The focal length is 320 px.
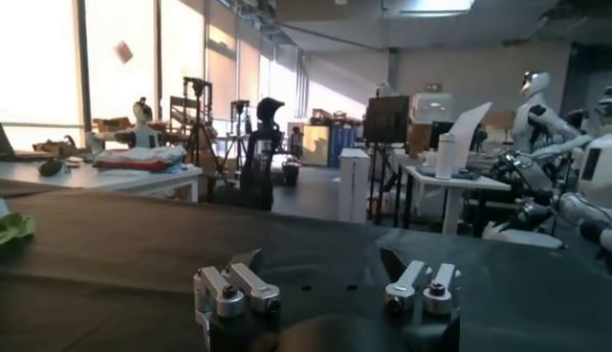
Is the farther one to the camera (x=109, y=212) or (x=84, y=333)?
(x=109, y=212)

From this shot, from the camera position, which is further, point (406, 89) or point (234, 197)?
point (406, 89)

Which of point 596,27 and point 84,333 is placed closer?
point 84,333

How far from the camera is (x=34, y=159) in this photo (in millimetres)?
1357

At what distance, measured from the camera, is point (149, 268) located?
0.425 m

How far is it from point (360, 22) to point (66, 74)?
529.7 cm

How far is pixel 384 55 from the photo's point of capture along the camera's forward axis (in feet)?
24.469

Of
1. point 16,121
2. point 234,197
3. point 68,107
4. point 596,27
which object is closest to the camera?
point 234,197

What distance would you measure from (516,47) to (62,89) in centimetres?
857.8

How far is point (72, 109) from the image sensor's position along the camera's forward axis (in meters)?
3.773

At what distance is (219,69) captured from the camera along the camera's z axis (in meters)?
6.393

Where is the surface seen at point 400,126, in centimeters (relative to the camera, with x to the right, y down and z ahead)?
(63.9, -37.4, 216.9)

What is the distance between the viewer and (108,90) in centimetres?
421.1

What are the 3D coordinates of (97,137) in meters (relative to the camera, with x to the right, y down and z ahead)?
(-1.928, -0.400, 2.862)

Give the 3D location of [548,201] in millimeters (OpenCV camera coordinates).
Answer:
(1055, 89, 1365)

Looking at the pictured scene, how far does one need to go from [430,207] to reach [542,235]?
1.331 metres

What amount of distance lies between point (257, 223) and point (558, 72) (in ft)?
29.431

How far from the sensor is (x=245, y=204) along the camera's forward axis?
2129 mm

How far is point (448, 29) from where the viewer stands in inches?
258.88

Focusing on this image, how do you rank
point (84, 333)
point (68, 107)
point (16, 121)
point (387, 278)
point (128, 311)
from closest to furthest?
point (84, 333), point (128, 311), point (387, 278), point (16, 121), point (68, 107)

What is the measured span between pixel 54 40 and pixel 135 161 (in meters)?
3.511

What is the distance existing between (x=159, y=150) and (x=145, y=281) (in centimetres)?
100.9

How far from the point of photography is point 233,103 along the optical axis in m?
3.833
